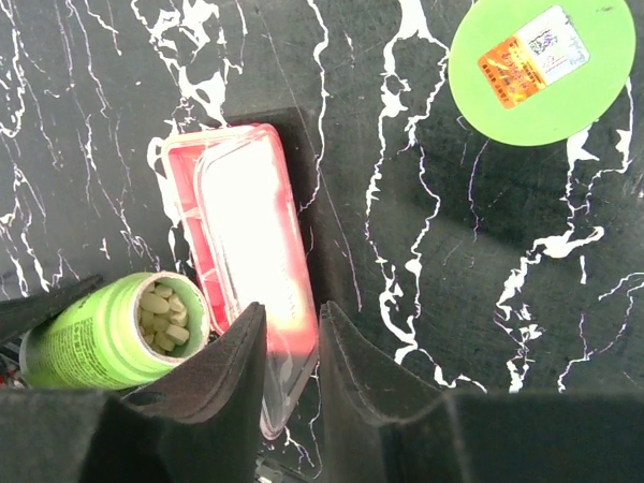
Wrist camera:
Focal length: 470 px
1. Where along the depth axis is the point at (438, 90), counting from the camera?
17 cm.
2. Can you tell how far the round green cap at pixel (541, 64) is from the camera?
14 cm.
3. Given 9 cm, is the point at (356, 206) nearer the camera than that?
No.
4. Is the point at (224, 260) nearer the camera than the point at (54, 123), or is it the reverse?
The point at (224, 260).
5. Need to know if the point at (353, 87) is further from the camera than the point at (64, 190).
No.
